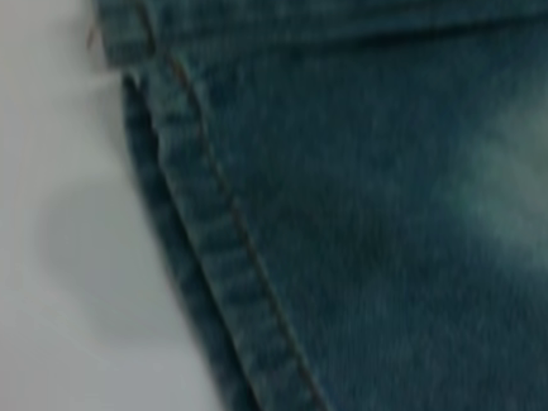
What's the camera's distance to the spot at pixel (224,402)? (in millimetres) around 208 millimetres
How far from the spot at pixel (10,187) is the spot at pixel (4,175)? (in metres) around 0.005 metres
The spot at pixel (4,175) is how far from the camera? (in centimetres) around 22.7 centimetres
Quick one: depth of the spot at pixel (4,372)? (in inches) around 8.1 inches
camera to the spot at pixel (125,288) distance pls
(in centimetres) around 21.7 centimetres
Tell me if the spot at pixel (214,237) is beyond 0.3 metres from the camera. no
